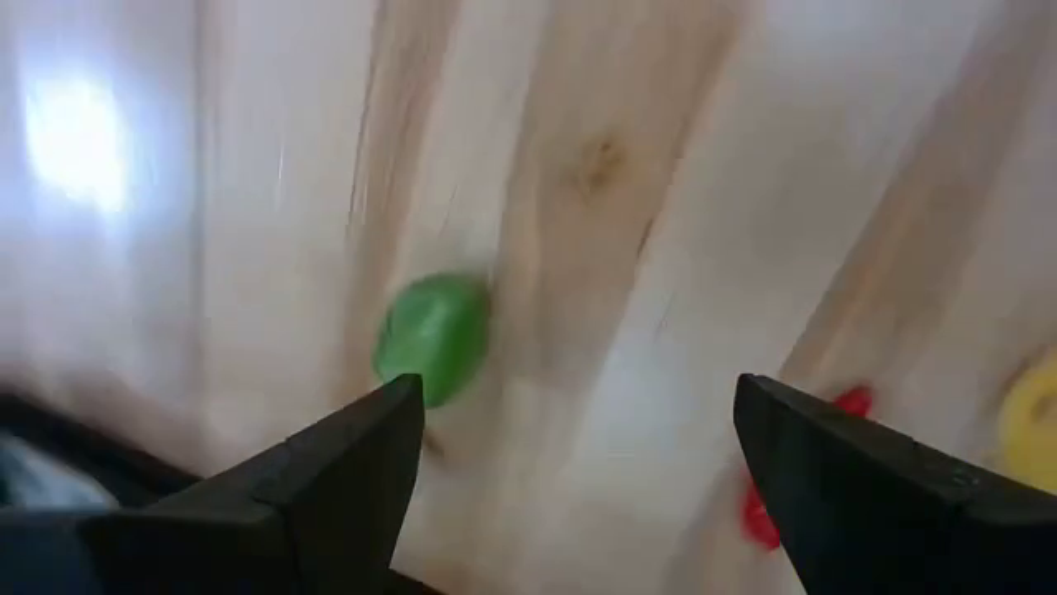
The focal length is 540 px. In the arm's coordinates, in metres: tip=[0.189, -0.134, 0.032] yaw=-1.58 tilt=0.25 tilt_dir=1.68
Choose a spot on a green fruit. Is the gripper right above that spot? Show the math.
Green fruit: at (431, 346)
Spot straight below the gripper: (609, 313)
Gap right in the image ≈ -0.045 m
Gap up in the image ≈ -0.004 m
Image right, in the arm's axes = (cos(yaw), sin(yaw)) = (cos(-1.58), sin(-1.58)) = (-0.009, -1.000)
Image up, in the arm's axes = (-sin(yaw), cos(yaw)) = (1.000, -0.009)
Move = gap right × image right + gap up × image up = -0.045 × (-0.009, -1.000) + (-0.004) × (1.000, -0.009) = (-0.004, 0.045) m
Target = tip + move = (0.189, -0.134) + (-0.004, 0.045) = (0.185, -0.089) m
Distance to move = √((-0.004)² + 0.045²) = 0.045 m
Lined up (within 0.02 m)? 0.045 ≥ 0.02, so no
